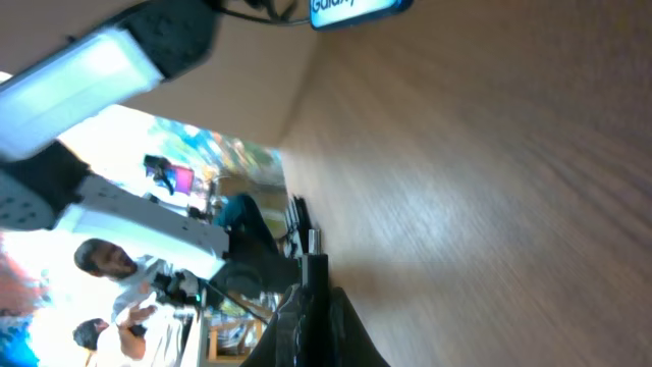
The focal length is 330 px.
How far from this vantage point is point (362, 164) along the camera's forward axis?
489 millimetres

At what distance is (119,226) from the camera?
383mm

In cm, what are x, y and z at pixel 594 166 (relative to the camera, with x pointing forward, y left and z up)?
(20.8, -17.3, 1.0)

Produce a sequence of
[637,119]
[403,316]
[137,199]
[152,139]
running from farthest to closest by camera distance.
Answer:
[152,139] → [137,199] → [403,316] → [637,119]

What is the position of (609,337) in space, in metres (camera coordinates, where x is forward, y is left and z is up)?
(0.184, -0.161, -0.087)

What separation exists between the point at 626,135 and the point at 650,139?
1.2 centimetres

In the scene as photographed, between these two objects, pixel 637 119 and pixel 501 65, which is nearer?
pixel 637 119

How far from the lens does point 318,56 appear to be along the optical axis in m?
0.80

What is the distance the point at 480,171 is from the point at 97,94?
13.49 inches

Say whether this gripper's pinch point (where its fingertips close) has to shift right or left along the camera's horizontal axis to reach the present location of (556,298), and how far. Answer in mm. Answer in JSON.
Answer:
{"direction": "right", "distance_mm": 152}

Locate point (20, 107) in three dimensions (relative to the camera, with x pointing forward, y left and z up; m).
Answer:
(0.281, 0.259, 0.064)

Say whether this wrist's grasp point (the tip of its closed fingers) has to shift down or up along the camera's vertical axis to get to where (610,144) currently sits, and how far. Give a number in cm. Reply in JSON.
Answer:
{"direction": "up", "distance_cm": 5.8}

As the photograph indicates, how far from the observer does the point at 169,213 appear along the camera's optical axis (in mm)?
448

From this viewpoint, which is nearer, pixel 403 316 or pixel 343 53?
pixel 403 316

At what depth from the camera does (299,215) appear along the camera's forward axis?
0.66 metres

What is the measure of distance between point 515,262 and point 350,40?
0.52 m

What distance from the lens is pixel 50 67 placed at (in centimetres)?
27.1

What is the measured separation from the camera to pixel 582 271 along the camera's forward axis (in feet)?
0.66

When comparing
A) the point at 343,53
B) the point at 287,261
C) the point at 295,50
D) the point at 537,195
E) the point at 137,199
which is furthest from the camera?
the point at 295,50

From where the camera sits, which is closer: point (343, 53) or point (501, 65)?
point (501, 65)

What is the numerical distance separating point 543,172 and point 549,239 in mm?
48

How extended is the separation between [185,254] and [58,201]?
15.0 centimetres

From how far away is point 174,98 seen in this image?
85.3 cm

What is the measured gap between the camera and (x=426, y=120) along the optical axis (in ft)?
1.23

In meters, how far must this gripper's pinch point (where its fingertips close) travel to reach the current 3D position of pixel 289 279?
0.43

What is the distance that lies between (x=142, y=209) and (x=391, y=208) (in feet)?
1.03

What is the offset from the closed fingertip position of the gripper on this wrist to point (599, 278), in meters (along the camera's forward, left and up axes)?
(0.098, -0.163, -0.022)
